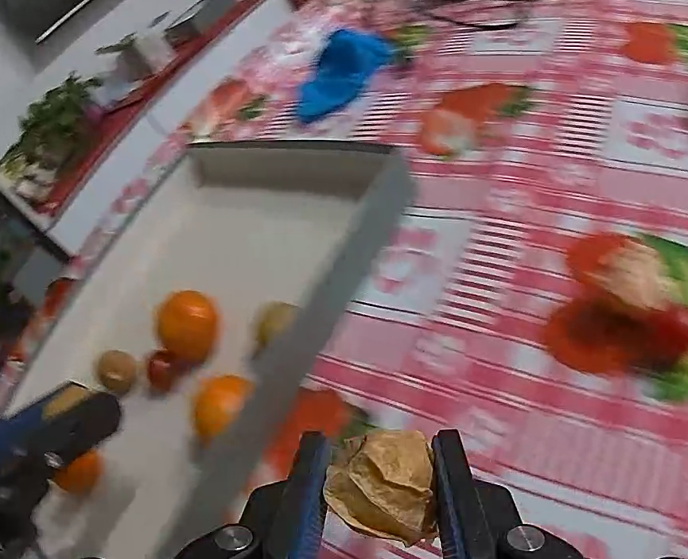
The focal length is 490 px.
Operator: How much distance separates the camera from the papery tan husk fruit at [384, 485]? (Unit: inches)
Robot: 4.1
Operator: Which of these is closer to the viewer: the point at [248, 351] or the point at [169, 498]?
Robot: point at [169, 498]
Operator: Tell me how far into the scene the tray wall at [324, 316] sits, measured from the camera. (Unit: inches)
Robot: 9.1
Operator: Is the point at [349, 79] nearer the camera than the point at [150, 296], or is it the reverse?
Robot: point at [150, 296]
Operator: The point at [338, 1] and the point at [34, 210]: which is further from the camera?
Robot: point at [34, 210]
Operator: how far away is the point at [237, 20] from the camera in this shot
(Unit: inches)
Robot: 71.6
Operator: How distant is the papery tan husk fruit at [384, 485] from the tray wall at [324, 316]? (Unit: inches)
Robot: 5.1
